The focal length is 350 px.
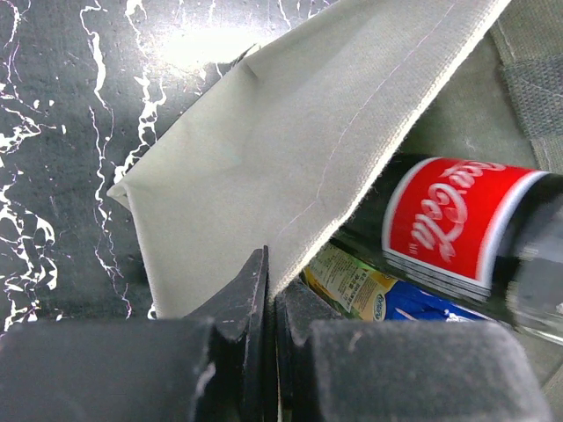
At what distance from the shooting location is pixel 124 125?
1.086ft

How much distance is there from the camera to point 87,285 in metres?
0.367

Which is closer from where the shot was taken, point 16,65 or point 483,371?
point 483,371

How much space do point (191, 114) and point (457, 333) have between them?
0.340 metres

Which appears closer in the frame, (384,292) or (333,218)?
(333,218)

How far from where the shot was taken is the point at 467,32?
0.315ft

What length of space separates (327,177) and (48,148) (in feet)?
0.989

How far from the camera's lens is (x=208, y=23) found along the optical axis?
12.91 inches

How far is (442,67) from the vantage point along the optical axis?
9.7 centimetres

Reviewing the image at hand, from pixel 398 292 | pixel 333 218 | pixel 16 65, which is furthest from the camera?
pixel 16 65

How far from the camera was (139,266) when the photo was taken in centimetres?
38.0

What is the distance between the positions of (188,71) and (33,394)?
1.146 ft

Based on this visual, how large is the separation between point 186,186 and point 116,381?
297mm

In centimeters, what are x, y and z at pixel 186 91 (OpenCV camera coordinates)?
(-8.8, -12.0, 34.0)

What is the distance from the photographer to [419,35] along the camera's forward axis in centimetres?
11.5

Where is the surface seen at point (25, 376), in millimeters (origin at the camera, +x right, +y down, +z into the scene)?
(-22, 14, 30)

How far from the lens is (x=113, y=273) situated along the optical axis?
0.372 m
